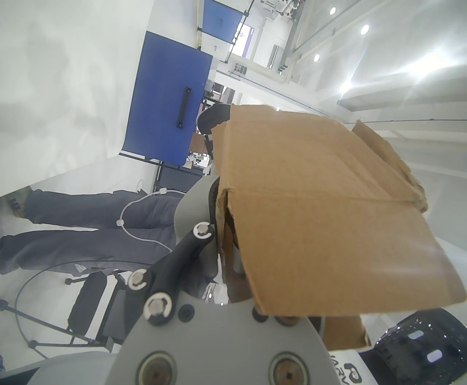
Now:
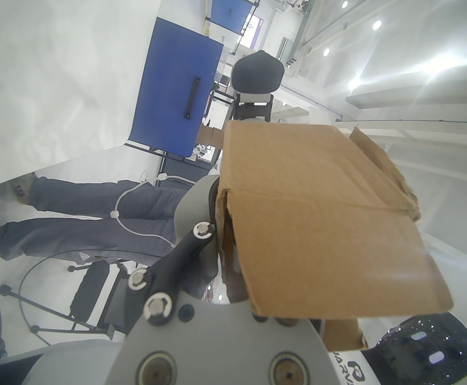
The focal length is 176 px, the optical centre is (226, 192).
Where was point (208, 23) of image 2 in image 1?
[200, 34]
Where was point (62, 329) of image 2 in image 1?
[60, 343]
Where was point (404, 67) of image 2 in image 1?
[392, 69]
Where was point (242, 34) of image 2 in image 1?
[234, 43]
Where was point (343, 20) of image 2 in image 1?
[331, 26]
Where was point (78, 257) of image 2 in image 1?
[74, 269]
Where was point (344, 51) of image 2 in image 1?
[334, 56]
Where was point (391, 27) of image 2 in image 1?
[380, 30]
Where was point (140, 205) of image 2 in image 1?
[136, 214]
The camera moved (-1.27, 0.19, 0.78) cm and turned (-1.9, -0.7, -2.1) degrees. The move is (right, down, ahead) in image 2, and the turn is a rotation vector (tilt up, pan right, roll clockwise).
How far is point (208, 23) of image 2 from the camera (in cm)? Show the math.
Match in image 1: (200, 34)
Lens distortion: too large to triangulate
Depth by eye ~ 445.0 cm
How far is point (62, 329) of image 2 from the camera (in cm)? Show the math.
Match in image 1: (60, 343)
Lens distortion: too large to triangulate
Depth by eye ~ 112.8 cm
